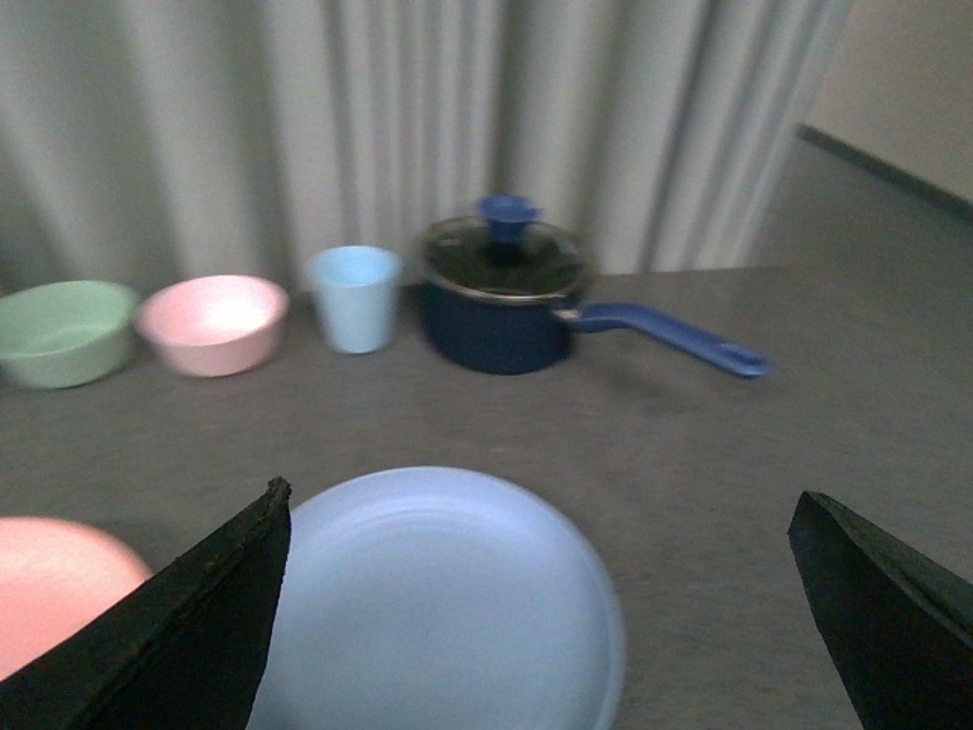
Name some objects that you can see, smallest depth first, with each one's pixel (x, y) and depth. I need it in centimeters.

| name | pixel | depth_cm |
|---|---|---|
| pink plate | [57, 575] | 34.7 |
| light blue plate | [424, 598] | 37.0 |
| dark blue saucepan | [502, 288] | 52.4 |
| light blue cup | [356, 286] | 52.6 |
| green bowl | [67, 333] | 56.3 |
| pink bowl | [218, 324] | 58.6 |

